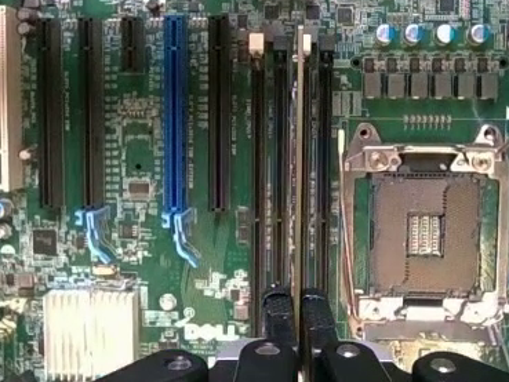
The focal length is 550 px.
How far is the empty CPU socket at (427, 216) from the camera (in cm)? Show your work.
Physical span ≈ 8.0 cm
Edges: (427, 145), (427, 320)
Span in the image = 320 - 145 = 175 px
Distance from the camera = focal length × physical span / span in the image = 550 × 8.0 / 175 = 25.1 cm
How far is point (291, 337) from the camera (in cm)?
11.7
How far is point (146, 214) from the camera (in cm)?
26.1
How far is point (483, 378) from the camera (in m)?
0.10
